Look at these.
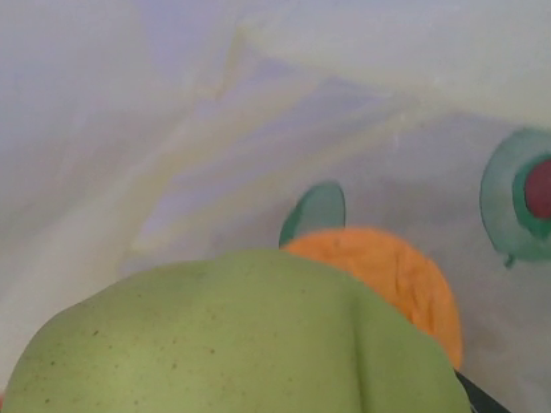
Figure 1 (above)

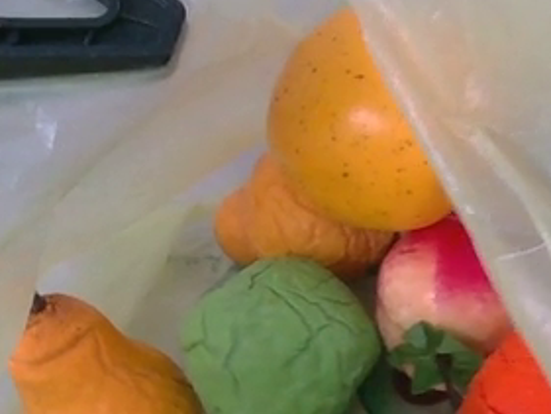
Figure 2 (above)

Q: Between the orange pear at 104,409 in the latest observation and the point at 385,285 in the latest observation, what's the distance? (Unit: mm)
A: 106 mm.
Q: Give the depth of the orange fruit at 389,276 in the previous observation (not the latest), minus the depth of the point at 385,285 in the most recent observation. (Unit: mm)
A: -106 mm.
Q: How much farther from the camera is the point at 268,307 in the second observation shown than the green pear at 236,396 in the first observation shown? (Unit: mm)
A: 197 mm.
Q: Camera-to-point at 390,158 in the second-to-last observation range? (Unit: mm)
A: 245 mm.
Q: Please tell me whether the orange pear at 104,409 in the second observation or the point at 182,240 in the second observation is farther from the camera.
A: The point at 182,240 in the second observation.
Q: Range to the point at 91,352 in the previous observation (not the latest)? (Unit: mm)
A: 69 mm.
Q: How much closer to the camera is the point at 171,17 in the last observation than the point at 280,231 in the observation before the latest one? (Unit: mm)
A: 77 mm.
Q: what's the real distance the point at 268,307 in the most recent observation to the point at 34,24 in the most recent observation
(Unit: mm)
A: 133 mm.
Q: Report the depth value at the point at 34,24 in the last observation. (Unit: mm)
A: 159 mm.
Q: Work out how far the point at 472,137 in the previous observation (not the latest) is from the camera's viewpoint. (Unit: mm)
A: 234 mm.
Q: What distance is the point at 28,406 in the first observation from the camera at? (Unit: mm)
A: 64 mm.
